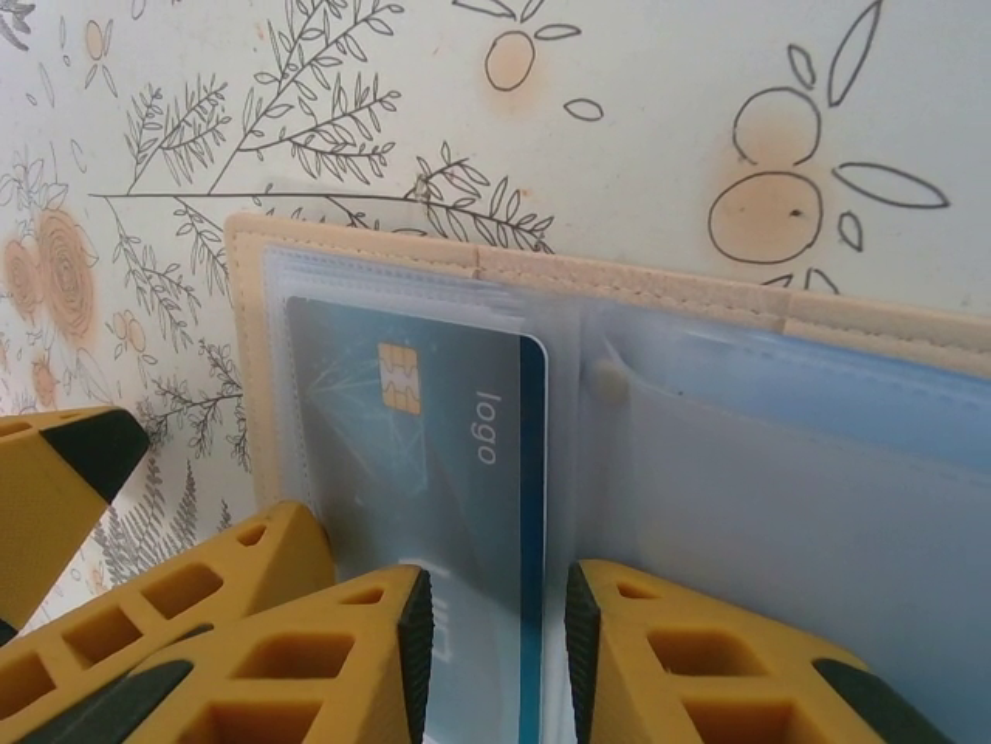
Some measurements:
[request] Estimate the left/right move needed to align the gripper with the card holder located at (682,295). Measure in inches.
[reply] Right by 1 inch
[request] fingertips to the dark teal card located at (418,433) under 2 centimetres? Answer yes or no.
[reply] No
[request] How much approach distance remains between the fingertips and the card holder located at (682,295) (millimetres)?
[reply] 7 millimetres
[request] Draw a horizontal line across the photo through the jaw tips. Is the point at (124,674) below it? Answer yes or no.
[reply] Yes
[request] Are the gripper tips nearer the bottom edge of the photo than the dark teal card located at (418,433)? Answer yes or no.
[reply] Yes
